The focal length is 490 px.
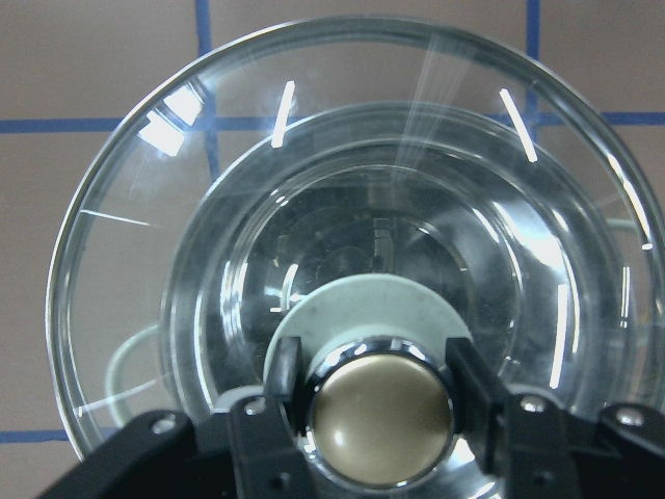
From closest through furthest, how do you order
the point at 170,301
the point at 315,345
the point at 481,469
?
the point at 481,469
the point at 315,345
the point at 170,301

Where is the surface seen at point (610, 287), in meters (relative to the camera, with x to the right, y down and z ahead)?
(0.110, 0.016, 0.197)

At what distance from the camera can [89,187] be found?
0.18 metres

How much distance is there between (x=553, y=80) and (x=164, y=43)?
0.27 m

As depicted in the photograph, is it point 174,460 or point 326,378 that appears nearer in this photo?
point 174,460

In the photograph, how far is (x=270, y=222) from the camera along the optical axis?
0.650 feet

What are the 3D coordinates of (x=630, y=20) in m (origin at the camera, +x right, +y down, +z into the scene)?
(0.211, -0.166, 0.352)

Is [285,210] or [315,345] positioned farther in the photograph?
[285,210]

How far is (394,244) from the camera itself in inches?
8.31

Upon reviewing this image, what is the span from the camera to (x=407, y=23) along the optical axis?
180 mm

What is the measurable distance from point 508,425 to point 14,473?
0.43 meters

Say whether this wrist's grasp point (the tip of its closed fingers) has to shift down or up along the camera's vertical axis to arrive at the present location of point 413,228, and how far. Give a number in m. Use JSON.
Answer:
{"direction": "up", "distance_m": 0.047}

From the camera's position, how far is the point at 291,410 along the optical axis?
0.415 ft

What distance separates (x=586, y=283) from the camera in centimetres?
19.8

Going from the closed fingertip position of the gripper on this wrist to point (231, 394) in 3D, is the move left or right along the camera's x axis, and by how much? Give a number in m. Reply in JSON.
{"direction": "left", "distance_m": 0.038}

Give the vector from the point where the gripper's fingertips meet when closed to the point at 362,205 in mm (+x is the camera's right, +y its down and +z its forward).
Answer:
(-2, -57, 47)

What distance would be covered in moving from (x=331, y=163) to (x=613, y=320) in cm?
13.2

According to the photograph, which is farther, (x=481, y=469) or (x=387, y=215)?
(x=387, y=215)

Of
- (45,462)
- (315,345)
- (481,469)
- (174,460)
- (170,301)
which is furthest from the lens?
(45,462)

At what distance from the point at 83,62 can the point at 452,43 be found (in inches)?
11.13

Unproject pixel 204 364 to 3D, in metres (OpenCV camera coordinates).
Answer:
(-0.055, 0.047, 0.195)

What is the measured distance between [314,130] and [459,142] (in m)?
0.06

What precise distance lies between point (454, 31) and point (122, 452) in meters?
0.17

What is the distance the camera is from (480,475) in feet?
0.61

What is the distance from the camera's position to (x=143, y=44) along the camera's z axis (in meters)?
0.34

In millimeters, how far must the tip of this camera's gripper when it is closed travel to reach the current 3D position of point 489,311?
72

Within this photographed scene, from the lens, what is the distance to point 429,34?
0.18 metres
